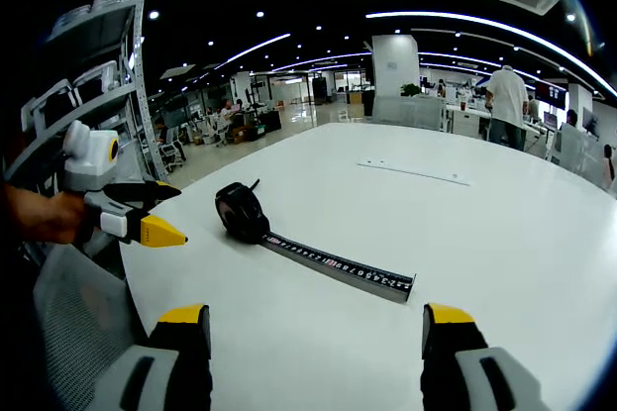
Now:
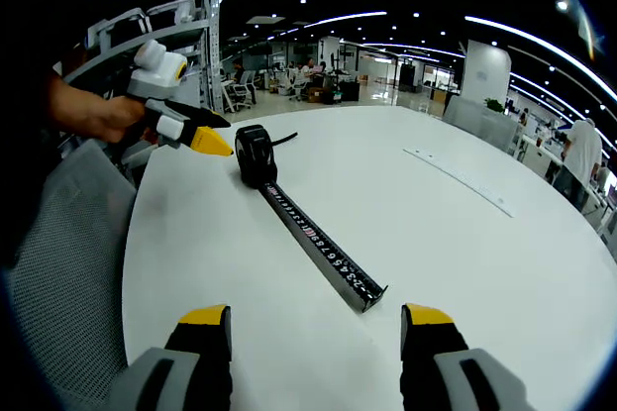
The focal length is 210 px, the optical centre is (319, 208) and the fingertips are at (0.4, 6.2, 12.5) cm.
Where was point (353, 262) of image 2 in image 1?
[380, 270]
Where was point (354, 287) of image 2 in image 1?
[392, 287]
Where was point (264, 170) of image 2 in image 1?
[258, 224]
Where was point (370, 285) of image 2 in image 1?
[402, 279]
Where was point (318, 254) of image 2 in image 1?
[350, 277]
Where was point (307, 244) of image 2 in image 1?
[336, 273]
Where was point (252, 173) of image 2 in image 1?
[247, 231]
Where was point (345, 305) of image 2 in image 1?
[391, 303]
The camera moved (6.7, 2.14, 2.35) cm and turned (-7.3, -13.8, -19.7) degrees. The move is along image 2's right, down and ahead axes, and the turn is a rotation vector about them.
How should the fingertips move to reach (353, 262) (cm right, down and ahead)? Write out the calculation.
In image 1: (380, 270)
Lens distortion: small
Without the rotation = (380, 270) rotated by (7.3, 13.8, 19.7) degrees = (413, 273)
Shift in x = 413 - 353 = 60 px
Pixels from centre = 413 - 319 = 94 px
Depth = (focal length * move right - pixels from centre * move ahead) / shift = (210 * 6.7 - 94 * 2.35) / 60 = (1407 - 220.9) / 60 = 1186.1 / 60 = 19.8 cm
Right of the camera ~ 3.3 cm
Down from the camera ~ 5.3 cm
Offset = (right, down, depth) - fingertips = (3.3, 5.3, 19.8) - (0.4, 6.2, 12.5) = (2.9, -0.9, 7.3) cm
Would closing now pinch that exact spot? no
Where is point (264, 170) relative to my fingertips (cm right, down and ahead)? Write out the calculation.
In image 1: (258, 224)
Lens distortion: small
Without the rotation = (258, 224) rotated by (7.3, 13.8, 19.7) degrees = (312, 185)
Shift in x = 312 - 264 = 48 px
Pixels from centre = 312 - 319 = -7 px
Depth = (focal length * move right - pixels from centre * move ahead) / shift = (210 * 6.7 - (-7) * 2.35) / 48 = (1407 - (-16.45)) / 48 = 1423.45 / 48 = 29.7 cm
Right of the camera ~ -8.0 cm
Down from the camera ~ -5.6 cm
Offset = (right, down, depth) - fingertips = (-8.0, -5.6, 29.7) - (0.4, 6.2, 12.5) = (-8.4, -11.8, 17.2) cm
Would closing now pinch that exact spot? no
